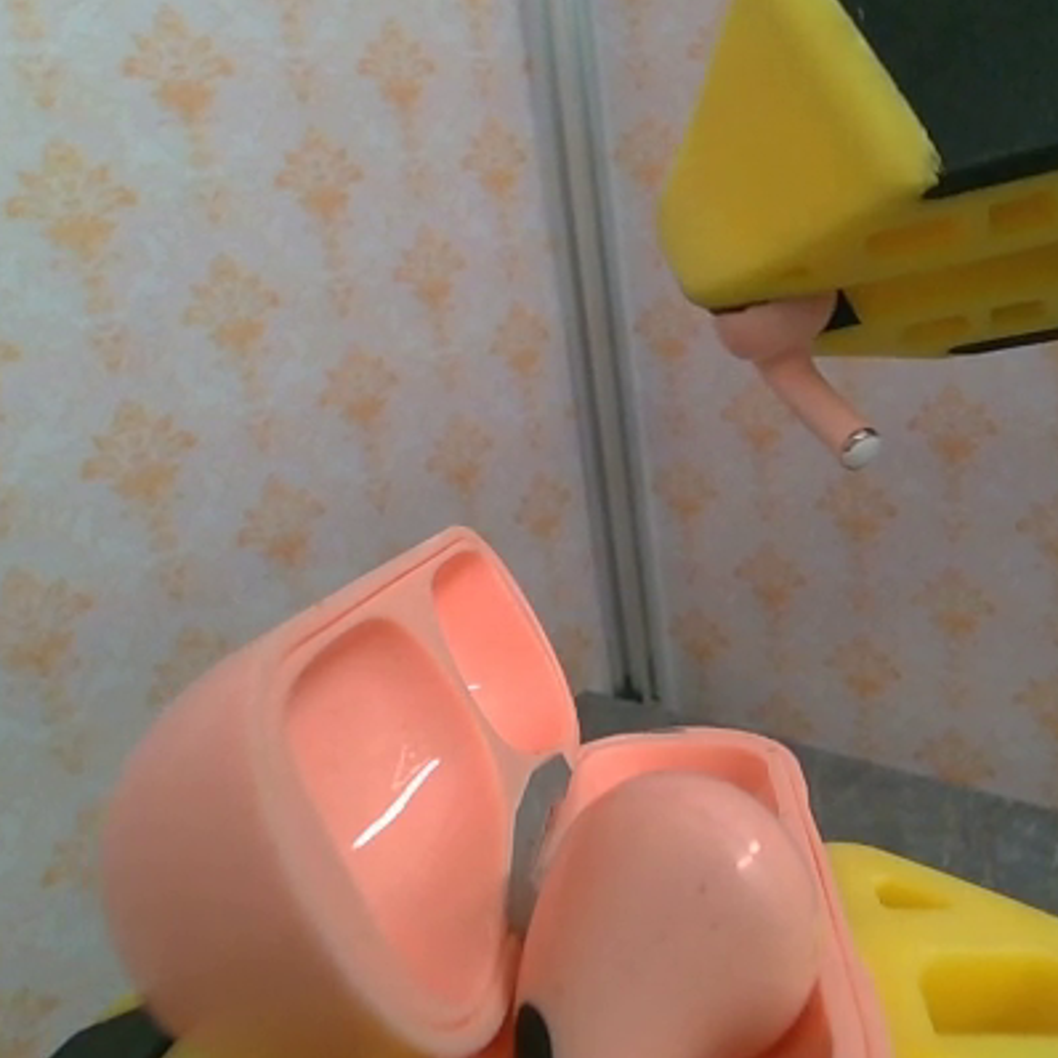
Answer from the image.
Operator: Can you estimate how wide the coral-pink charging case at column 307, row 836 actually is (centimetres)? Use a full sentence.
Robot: The breadth of the coral-pink charging case at column 307, row 836 is about 2.7 cm.
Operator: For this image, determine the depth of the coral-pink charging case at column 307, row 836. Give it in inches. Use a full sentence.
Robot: The coral-pink charging case at column 307, row 836 is at a depth of 2.0 in.
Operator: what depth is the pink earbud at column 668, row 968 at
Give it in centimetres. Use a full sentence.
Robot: The camera sees the pink earbud at column 668, row 968 at a depth of 6.1 cm.
